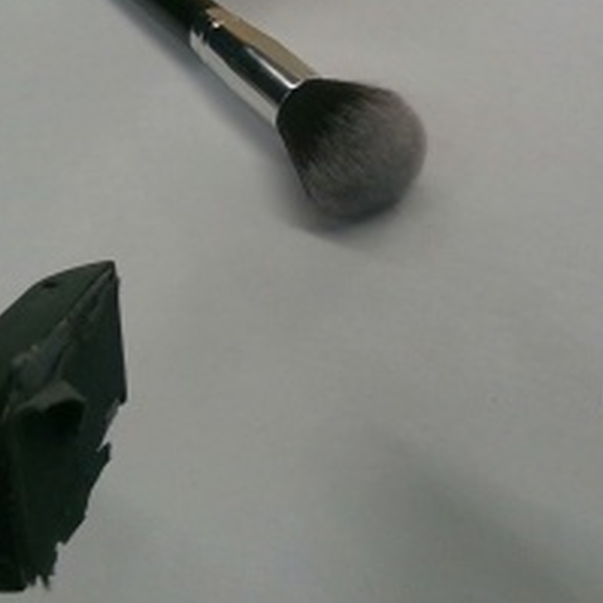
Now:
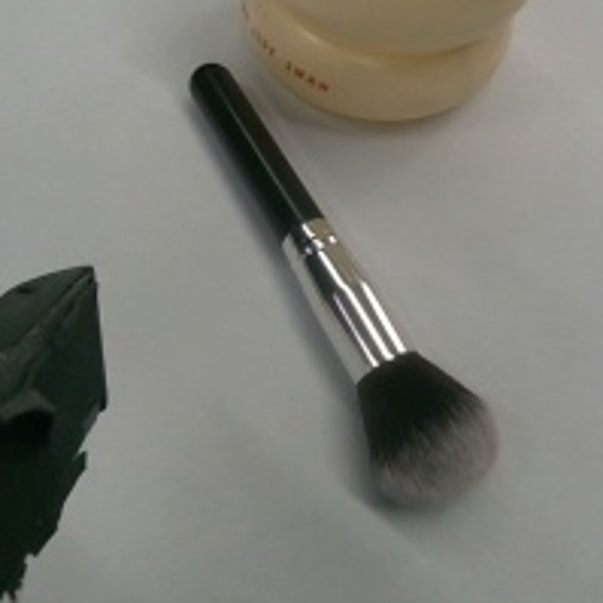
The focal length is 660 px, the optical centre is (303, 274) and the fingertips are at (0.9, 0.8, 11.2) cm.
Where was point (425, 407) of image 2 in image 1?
[339, 99]
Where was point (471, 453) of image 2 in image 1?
[390, 125]
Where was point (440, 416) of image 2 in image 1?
[355, 100]
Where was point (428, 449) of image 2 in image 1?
[346, 127]
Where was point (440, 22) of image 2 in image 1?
out of view
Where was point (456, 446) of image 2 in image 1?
[373, 120]
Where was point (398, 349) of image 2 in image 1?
[300, 80]
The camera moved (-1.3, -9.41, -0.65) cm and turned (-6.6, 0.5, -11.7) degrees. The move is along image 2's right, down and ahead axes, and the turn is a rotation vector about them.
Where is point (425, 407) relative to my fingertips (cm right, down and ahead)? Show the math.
Same point in image 1: (339, 99)
Lens distortion: small
Without the rotation = (339, 99) rotated by (6.6, -0.5, 11.7) degrees = (378, 26)
Disparity in y = 26 - 407 = -381 px
Pixels from centre = 26 - 274 = -248 px
Depth = (focal length * move down - pixels from centre * move ahead) / disparity = (660 * (-9.41) - (-248) * (-0.65)) / (-381) = (-6210.6 - 161.2) / (-381) = -6371.8 / (-381) = 16.7 cm
Right of the camera = (x - centre x) * depth / focal length = (425 - 303) * 16.7 / 660 = 3.1 cm
Down from the camera = (y - centre y) * depth / focal length = (407 - 274) * 16.7 / 660 = 3.4 cm
From the fingertips = (right, down, depth) - fingertips = (3.1, 3.4, 16.7) - (0.9, 0.8, 11.2) = (2.2, 2.6, 5.5) cm
If I closed now, would that point be between the fingertips? no
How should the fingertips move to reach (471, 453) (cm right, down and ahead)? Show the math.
Same point in image 1: (390, 125)
Lens distortion: small
Without the rotation = (390, 125) rotated by (6.6, -0.5, 11.7) degrees = (424, 65)
Disparity in y = 65 - 453 = -388 px
Pixels from centre = 65 - 274 = -209 px
Depth = (focal length * move down - pixels from centre * move ahead) / disparity = (660 * (-9.41) - (-209) * (-0.65)) / (-388) = (-6210.6 - 135.85) / (-388) = -6346.45 / (-388) = 16.4 cm
Right of the camera = (x - centre x) * depth / focal length = (471 - 303) * 16.4 / 660 = 4.2 cm
Down from the camera = (y - centre y) * depth / focal length = (453 - 274) * 16.4 / 660 = 4.4 cm
From the fingertips = (right, down, depth) - fingertips = (4.2, 4.4, 16.4) - (0.9, 0.8, 11.2) = (3.3, 3.6, 5.2) cm
If I closed now, would that point be between the fingertips? no
